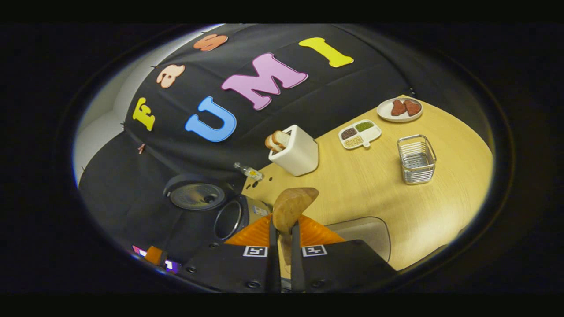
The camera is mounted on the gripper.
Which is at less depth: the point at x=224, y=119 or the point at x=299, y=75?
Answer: The point at x=299, y=75
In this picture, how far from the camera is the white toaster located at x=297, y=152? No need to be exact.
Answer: 0.46 metres
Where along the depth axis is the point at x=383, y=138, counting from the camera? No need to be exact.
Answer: 0.32 metres
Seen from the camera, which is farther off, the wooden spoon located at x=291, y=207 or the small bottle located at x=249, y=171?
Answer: The small bottle
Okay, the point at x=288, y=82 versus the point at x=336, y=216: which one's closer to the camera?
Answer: The point at x=336, y=216
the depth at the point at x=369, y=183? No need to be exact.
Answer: 0.29 metres
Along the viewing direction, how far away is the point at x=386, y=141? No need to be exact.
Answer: 0.30 metres
